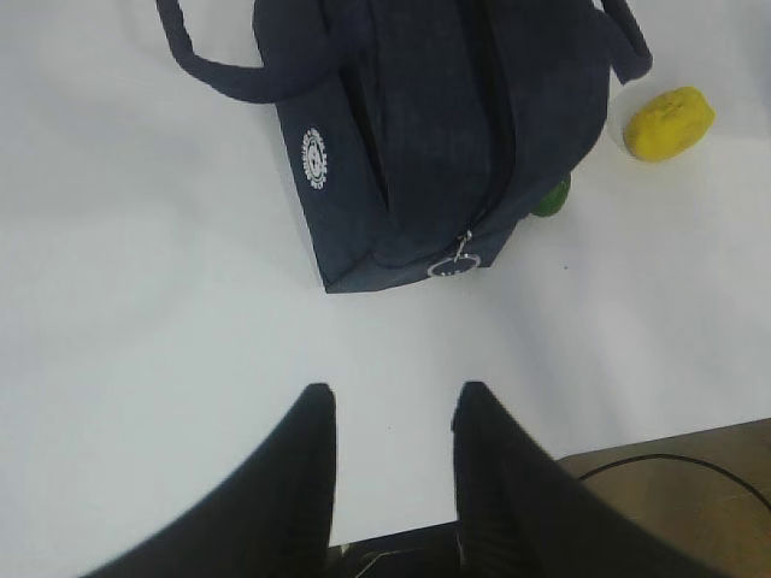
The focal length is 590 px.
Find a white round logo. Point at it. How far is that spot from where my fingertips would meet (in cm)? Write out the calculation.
Where the fingertips would meet: at (396, 425), depth ≈ 12.0 cm
White round logo: at (315, 151), depth ≈ 36.3 cm
Ahead = object depth - fingertip depth = 36.3 - 12.0 = 24.3 cm
Right of the fingertips ≈ -4.5 cm
Down from the fingertips ≈ -10.4 cm
Distance = sqrt(ahead^2 + right^2 + down^2) = sqrt(24.3^2 + (-4.5)^2 + (-10.4)^2) = 26.8 cm
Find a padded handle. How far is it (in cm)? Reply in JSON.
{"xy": [242, 83], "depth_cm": 28.5}
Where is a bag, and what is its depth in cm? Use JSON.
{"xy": [435, 117], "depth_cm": 25.5}
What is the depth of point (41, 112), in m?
0.416
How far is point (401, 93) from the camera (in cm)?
24.9
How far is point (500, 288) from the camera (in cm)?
43.5
